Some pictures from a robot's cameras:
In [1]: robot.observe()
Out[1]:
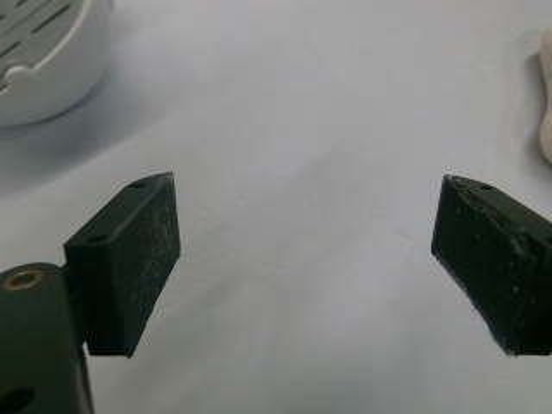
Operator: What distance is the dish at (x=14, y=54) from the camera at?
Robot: 14.9cm.
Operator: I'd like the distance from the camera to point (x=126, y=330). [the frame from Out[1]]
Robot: 7.8cm.
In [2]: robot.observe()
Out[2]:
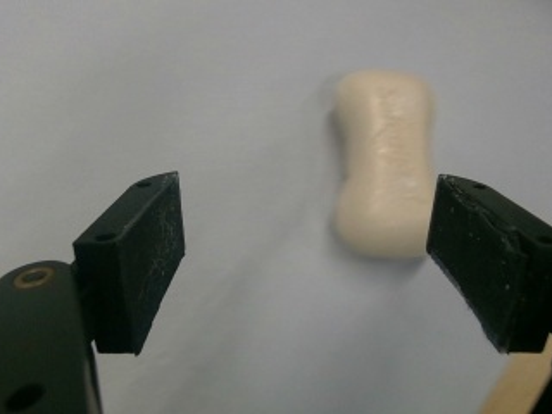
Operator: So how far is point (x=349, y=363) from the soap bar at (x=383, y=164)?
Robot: 9.0cm.
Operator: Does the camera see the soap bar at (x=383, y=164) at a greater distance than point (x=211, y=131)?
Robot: No.
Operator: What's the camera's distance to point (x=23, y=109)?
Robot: 18.6cm.
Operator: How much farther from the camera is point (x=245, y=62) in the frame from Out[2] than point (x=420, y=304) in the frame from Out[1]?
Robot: 4.8cm.
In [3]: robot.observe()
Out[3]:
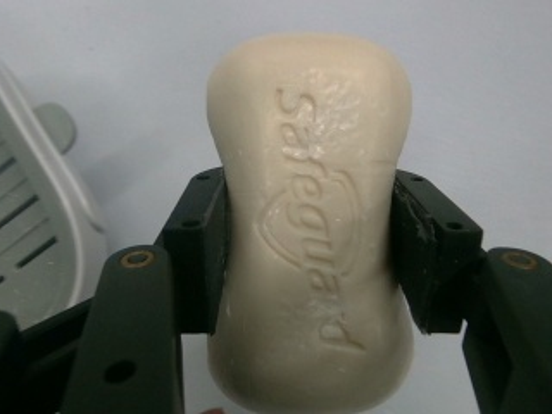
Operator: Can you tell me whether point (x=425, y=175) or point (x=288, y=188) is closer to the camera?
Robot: Point (x=288, y=188).
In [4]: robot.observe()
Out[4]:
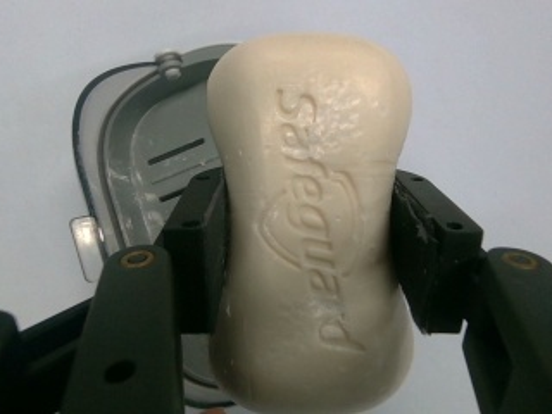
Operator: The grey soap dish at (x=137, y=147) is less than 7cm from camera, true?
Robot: No.
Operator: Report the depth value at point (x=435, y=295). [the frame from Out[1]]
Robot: 16.1cm.
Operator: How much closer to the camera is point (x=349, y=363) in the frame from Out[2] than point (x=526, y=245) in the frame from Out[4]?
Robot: 2.6cm.
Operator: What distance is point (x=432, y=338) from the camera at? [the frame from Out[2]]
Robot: 17.4cm.
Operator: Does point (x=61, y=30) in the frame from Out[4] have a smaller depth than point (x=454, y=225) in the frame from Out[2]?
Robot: No.
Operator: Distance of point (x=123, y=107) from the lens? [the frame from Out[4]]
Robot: 14.2cm.
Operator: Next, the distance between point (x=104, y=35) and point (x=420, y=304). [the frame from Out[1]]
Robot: 17.3cm.
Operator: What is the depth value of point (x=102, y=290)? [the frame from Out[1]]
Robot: 7.4cm.
